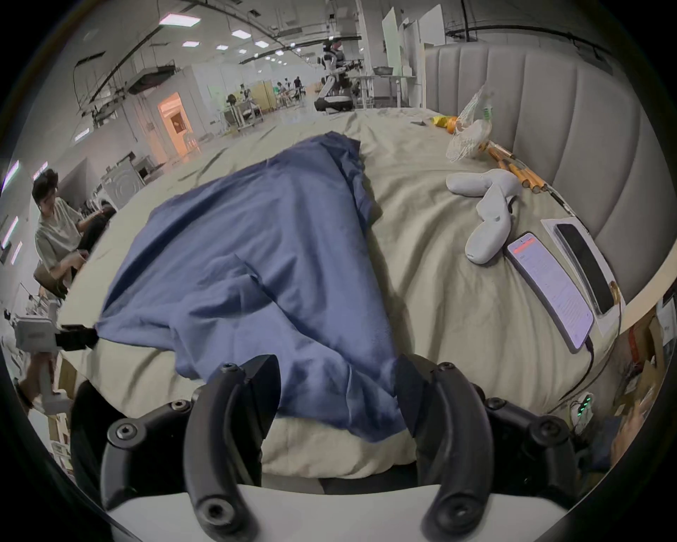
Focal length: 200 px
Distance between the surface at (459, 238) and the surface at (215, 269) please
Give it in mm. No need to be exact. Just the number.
307
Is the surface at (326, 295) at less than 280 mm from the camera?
Yes
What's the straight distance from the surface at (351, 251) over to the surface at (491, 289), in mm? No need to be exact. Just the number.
154
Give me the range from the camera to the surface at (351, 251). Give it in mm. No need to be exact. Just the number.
198
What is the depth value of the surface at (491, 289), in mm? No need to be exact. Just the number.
170
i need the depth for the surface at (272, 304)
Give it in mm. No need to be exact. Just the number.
187
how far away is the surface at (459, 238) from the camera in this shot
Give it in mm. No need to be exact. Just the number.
214
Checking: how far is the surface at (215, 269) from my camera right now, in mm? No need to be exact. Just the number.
223
